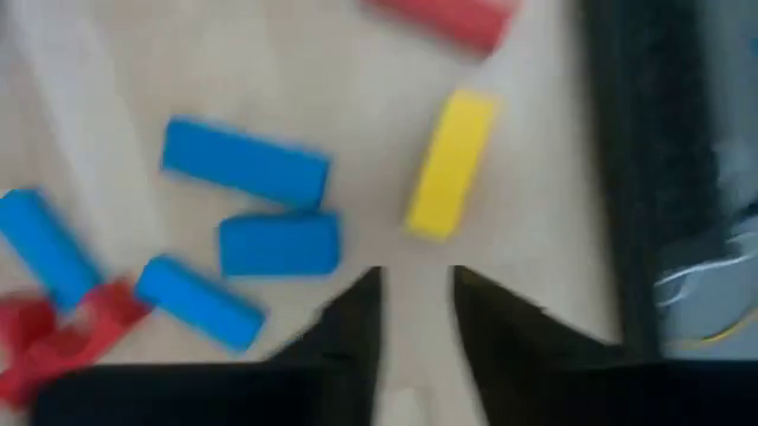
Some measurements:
Operator: If a marble started at the blue block at (x=232, y=159) and rolled straight toward the left edge of the photo, would it cross the photo's centre line?
Robot: No
Operator: Which way in the image would the blue block at (x=232, y=159) need to slide to cover the yellow block at (x=469, y=113), right or left?
Robot: Right
